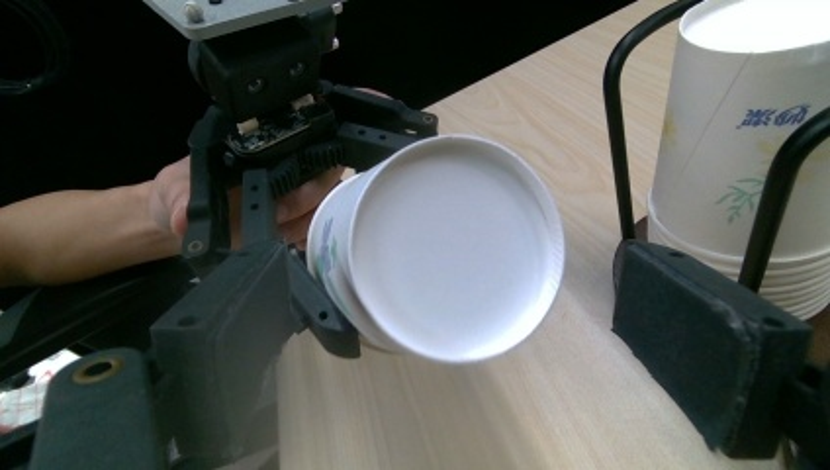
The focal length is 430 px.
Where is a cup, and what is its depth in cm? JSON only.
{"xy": [437, 251], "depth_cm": 9.9}
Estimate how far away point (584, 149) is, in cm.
32.6
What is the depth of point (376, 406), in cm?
23.9
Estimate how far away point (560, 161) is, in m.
0.326
